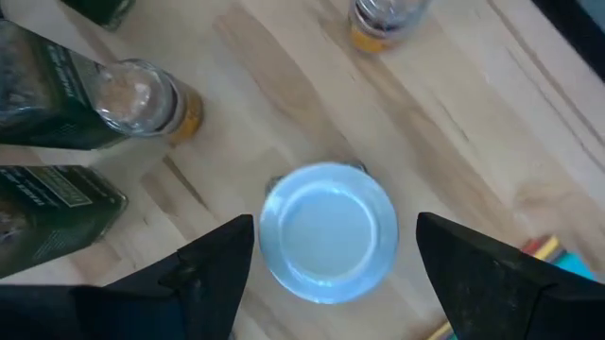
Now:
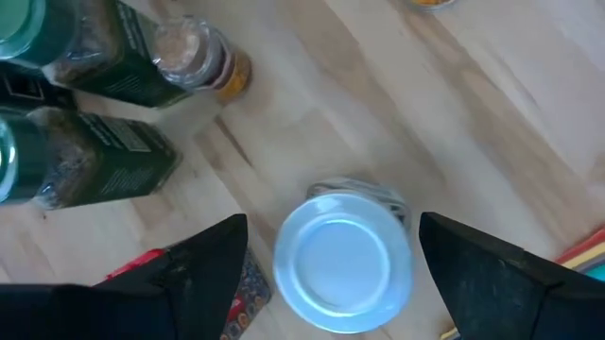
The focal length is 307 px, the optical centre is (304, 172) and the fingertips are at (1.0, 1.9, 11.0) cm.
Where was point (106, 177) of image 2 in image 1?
[40, 241]
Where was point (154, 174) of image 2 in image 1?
[96, 224]
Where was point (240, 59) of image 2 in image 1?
[192, 101]
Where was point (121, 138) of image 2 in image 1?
[57, 193]
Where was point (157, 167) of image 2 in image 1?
[99, 217]
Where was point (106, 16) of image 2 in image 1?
[34, 62]
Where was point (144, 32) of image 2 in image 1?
[81, 76]
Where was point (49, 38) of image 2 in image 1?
out of view
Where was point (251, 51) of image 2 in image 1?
[202, 89]
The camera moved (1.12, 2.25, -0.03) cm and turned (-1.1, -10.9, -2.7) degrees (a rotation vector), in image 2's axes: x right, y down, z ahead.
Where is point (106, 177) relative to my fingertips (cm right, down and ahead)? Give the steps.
Same point in image 1: (40, 241)
Lens distortion: small
Without the rotation = (40, 241) rotated by (1.1, 10.9, 2.7) degrees = (127, 217)
Shift in y = 217 - 177 = 40 px
Pixels from centre = 217 - 172 = 45 px
Depth = (focal length * move down - pixels from centre * move ahead) / shift = (307 * 2.25 - 45 * (-0.03)) / 40 = (690.75 - (-1.35)) / 40 = 692.1 / 40 = 17.3 cm
Right of the camera: about -11.3 cm
Down from the camera: about 0.2 cm
From the fingertips = (right, down, depth) - fingertips = (-11.3, 0.2, 17.3) - (1.0, 1.9, 11.0) = (-12.3, -1.7, 6.3) cm
Between the fingers? no
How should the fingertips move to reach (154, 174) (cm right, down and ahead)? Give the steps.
Same point in image 1: (96, 224)
Lens distortion: small
Without the rotation = (96, 224) rotated by (1.1, 10.9, 2.7) degrees = (171, 206)
Shift in y = 206 - 174 = 32 px
Pixels from centre = 206 - 172 = 34 px
Depth = (focal length * move down - pixels from centre * move ahead) / shift = (307 * 2.25 - 34 * (-0.03)) / 32 = (690.75 - (-1.02)) / 32 = 691.77 / 32 = 21.6 cm
Right of the camera = (x - centre x) * depth / focal length = (154 - 304) * 21.6 / 307 = -10.6 cm
Down from the camera = (y - centre y) * depth / focal length = (174 - 172) * 21.6 / 307 = 0.1 cm
From the fingertips = (right, down, depth) - fingertips = (-10.6, 0.1, 21.6) - (1.0, 1.9, 11.0) = (-11.6, -1.8, 10.6) cm
Between the fingers? no
